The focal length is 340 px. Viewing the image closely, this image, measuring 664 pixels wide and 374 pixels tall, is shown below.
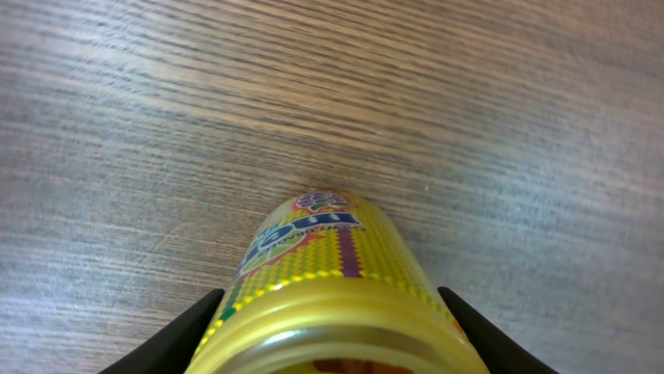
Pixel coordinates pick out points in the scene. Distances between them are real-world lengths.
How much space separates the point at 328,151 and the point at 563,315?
0.133 meters

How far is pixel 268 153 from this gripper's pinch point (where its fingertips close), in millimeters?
58

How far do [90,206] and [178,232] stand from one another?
0.032 meters

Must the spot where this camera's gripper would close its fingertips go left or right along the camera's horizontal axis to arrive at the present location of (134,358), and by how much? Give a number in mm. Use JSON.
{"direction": "left", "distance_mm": 35}

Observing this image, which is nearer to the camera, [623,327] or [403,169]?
[403,169]

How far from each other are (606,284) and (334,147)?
0.459ft

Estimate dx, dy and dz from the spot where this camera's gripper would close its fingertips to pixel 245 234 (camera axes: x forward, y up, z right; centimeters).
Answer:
(3.3, 1.6, -3.2)

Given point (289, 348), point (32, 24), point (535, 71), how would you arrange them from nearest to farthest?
point (289, 348), point (32, 24), point (535, 71)

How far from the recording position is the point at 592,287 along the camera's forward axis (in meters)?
0.151

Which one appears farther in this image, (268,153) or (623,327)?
(623,327)

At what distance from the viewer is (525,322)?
152 millimetres

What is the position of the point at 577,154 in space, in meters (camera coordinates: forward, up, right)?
(0.136, 0.014, 0.100)

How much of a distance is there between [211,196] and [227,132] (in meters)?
0.024

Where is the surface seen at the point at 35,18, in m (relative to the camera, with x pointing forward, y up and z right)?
(0.105, 0.053, -0.093)

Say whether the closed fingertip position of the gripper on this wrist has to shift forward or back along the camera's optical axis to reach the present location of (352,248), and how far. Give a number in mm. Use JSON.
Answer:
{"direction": "back", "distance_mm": 22}

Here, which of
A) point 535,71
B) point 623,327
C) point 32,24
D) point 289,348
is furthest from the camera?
point 623,327

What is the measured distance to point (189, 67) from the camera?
11.3cm

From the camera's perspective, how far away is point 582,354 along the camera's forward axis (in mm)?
159

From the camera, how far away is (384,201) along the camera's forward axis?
131mm

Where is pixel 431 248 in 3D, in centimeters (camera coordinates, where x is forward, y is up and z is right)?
(13.8, -2.5, 4.0)

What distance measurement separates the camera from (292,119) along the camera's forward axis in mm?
120

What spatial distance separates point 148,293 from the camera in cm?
12.9

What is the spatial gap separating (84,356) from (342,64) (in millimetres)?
151

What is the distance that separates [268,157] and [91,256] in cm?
7.5

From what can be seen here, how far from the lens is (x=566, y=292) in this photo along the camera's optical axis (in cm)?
15.0

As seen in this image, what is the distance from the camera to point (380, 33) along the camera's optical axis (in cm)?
11.7

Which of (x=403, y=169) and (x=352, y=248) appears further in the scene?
(x=403, y=169)
